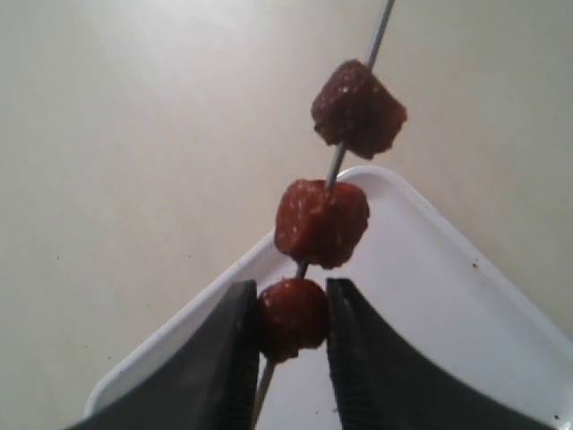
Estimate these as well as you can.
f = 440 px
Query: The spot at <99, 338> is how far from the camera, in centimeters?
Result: Approximately 30.3 centimeters.
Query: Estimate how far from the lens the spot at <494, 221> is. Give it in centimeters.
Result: The camera is 26.1 centimeters from the spot at <494, 221>.
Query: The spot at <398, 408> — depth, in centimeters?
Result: Depth: 6.2 centimeters.
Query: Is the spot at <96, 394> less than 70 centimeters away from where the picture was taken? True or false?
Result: true
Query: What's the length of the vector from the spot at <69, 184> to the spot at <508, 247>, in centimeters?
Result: roughly 31.3 centimeters
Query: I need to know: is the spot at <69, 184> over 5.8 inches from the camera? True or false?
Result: true
